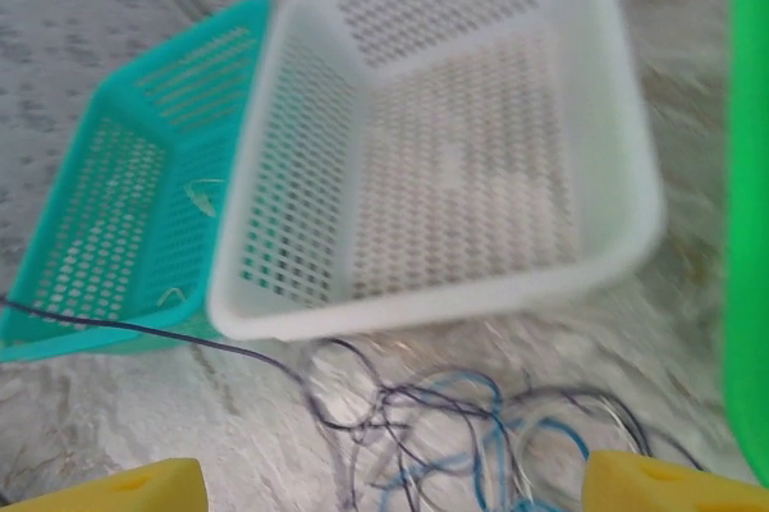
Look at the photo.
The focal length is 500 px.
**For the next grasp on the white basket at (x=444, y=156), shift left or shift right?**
Right

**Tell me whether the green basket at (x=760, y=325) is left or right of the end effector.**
Right

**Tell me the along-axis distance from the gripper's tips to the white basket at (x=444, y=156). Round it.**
Around 14 inches

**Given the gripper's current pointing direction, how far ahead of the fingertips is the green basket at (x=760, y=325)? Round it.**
Around 4 inches

